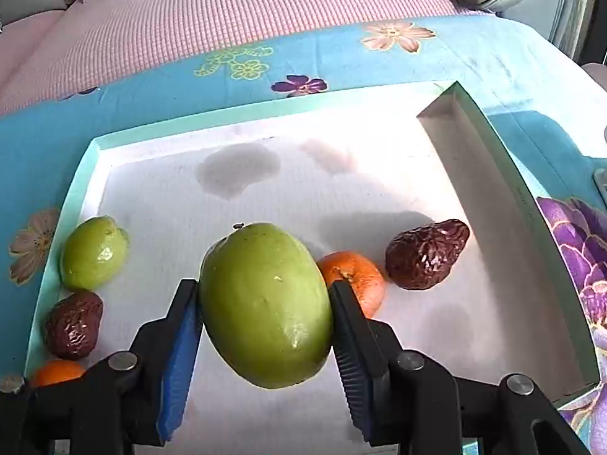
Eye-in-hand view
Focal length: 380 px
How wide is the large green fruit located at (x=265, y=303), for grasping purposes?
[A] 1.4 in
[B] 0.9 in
[A]

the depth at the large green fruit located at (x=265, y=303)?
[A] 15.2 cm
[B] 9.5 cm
[B]

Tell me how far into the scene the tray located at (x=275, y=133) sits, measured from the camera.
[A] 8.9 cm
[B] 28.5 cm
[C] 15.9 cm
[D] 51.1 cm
[B]

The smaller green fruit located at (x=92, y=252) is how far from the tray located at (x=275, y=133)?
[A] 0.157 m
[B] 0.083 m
[A]

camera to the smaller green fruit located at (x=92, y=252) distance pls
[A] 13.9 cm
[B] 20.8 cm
[B]

